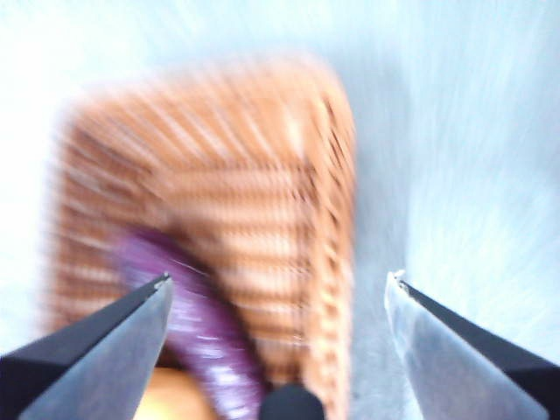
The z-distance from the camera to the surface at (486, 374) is 3 inches.
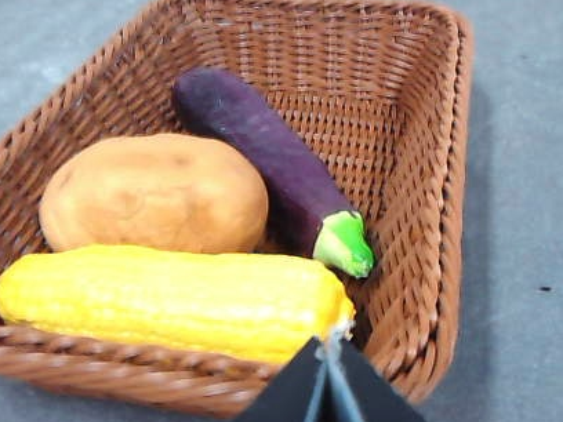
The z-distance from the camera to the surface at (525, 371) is 10 inches.
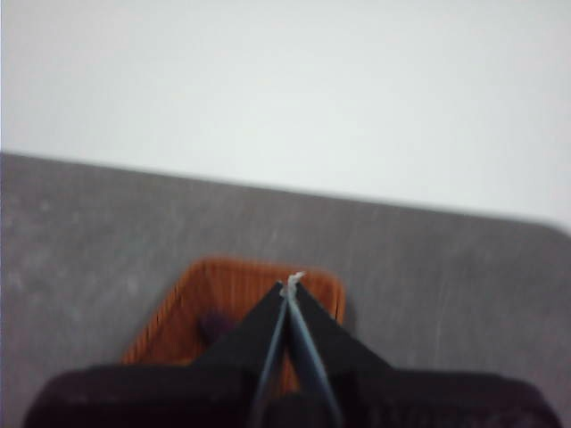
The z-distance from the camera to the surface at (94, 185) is 31 inches.
